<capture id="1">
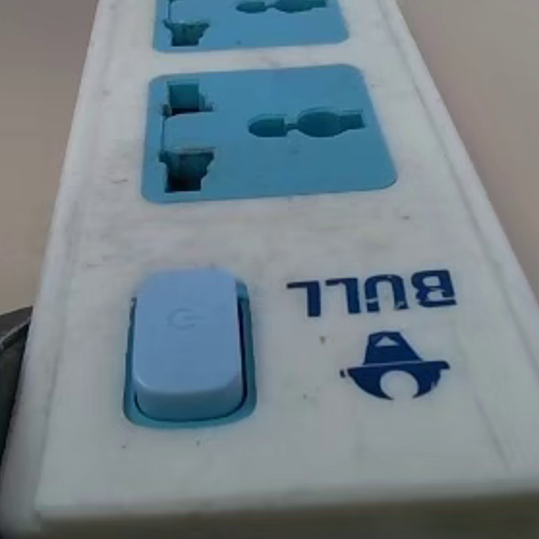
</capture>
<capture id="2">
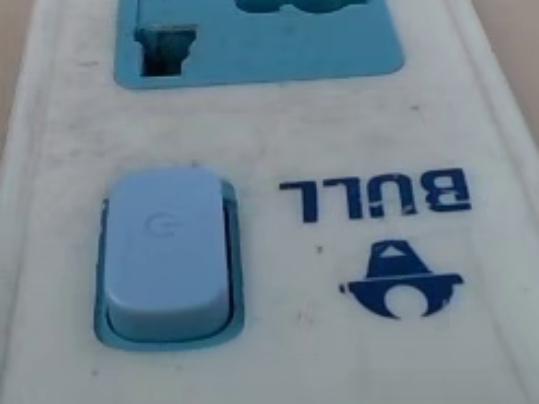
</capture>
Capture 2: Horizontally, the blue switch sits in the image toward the left.
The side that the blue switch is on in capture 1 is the left.
